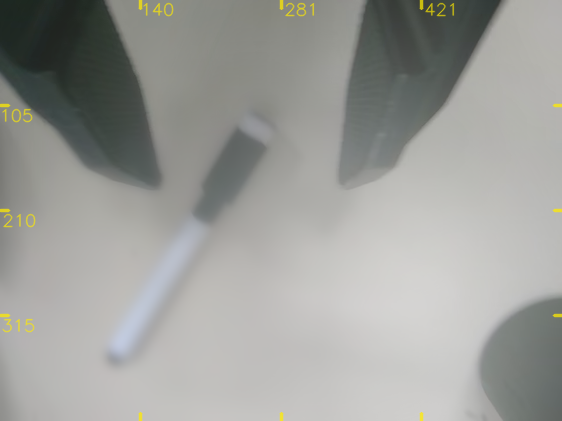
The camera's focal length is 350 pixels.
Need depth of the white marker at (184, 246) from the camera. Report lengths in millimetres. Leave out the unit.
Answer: 129
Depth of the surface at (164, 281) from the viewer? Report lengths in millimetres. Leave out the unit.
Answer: 132
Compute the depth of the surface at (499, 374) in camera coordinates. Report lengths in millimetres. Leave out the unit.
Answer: 131
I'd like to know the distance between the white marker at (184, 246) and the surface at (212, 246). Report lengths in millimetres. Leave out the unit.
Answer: 12
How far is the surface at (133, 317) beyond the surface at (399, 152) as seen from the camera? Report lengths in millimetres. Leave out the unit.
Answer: 62
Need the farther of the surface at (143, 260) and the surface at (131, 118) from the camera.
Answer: surface at (143, 260)
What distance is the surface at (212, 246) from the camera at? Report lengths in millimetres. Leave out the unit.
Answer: 137
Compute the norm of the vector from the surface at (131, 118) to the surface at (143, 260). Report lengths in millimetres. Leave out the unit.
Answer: 71
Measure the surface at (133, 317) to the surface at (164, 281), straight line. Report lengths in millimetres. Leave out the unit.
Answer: 20
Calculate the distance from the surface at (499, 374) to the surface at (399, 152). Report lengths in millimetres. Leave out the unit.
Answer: 112
